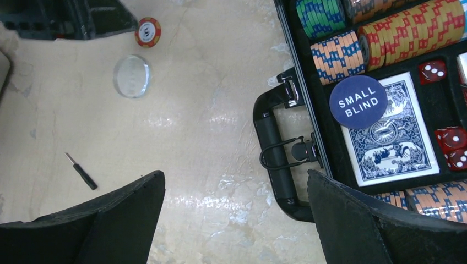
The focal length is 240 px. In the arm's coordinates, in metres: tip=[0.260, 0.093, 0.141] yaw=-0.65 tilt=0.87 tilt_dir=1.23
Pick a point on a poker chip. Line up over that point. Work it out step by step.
Poker chip: at (148, 32)
Going straight down, the gripper lands at: (271, 160)
Error right in the picture ≈ -0.165 m
Error up in the picture ≈ 0.162 m
Picture right, in the arm's axes = (cos(yaw), sin(yaw)) = (cos(-0.65), sin(-0.65)) = (0.796, -0.605)
Picture up, in the arm's axes = (-sin(yaw), cos(yaw)) = (0.605, 0.796)
Move = error right × picture right + error up × picture up = -0.165 × (0.796, -0.605) + 0.162 × (0.605, 0.796) = (-0.033, 0.229) m
Target = tip + move = (0.260, 0.093) + (-0.033, 0.229) = (0.227, 0.322) m
Length of the move = √((-0.033)² + 0.229²) = 0.231 m
Lined up already (within 0.02 m)? 0.231 ≥ 0.02, so no
